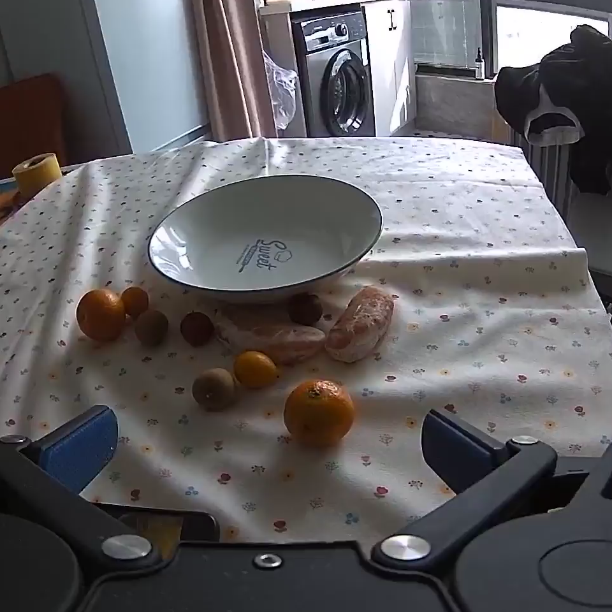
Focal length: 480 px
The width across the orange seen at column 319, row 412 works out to 40 mm.
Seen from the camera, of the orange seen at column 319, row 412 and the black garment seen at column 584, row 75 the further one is the black garment.
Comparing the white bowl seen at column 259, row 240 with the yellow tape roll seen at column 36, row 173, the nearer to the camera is the white bowl.
